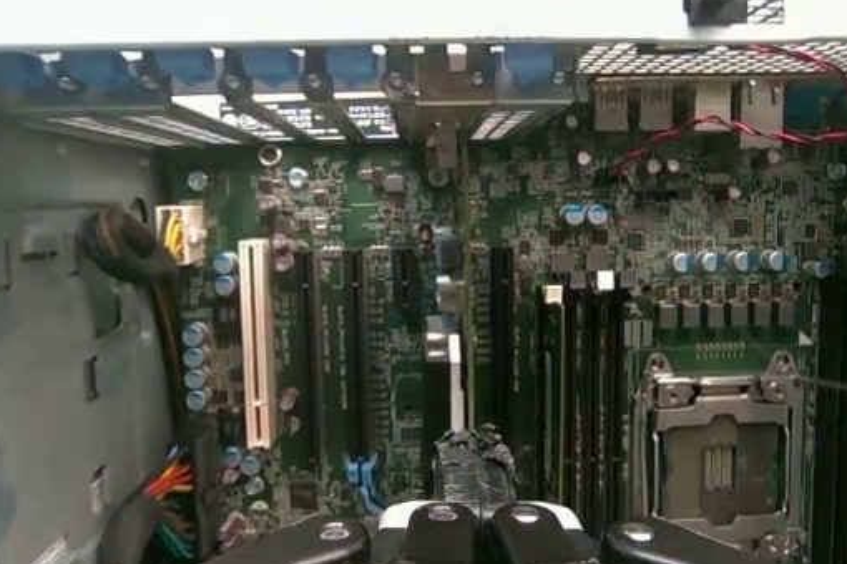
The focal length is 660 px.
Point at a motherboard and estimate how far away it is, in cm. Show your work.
Location: (547, 289)
Opposite edges: (184, 316), (821, 340)
Size in pixels = √((821 − 184)² + (340 − 316)²) = 637 px
Real size ≈ 27.5 cm
Depth = focal length × real size / size in pixels = 660 × 27.5 / 637 = 28.5 cm
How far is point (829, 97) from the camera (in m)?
0.269
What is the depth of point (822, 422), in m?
0.286
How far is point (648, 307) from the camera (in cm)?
28.1
